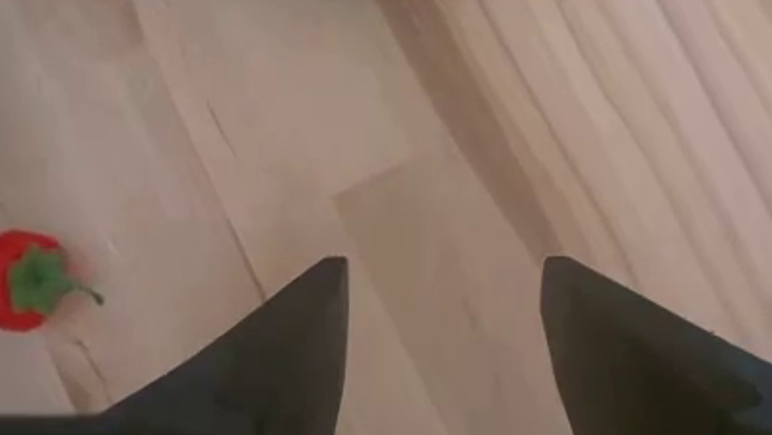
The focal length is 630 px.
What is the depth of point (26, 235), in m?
0.251
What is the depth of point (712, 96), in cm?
34.3
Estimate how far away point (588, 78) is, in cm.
33.2
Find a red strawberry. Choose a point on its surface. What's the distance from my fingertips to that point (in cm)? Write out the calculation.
Where the fingertips would meet: at (454, 276), depth ≈ 10.9 cm
Red strawberry: at (18, 280), depth ≈ 23.6 cm
Ahead = object depth - fingertip depth = 23.6 - 10.9 = 12.7 cm
Right of the fingertips ≈ -15.3 cm
Down from the fingertips ≈ 2.3 cm
Total distance = √(ahead² + right² + down²) = √(12.7² + (-15.3)² + 2.3²) = 20.0 cm
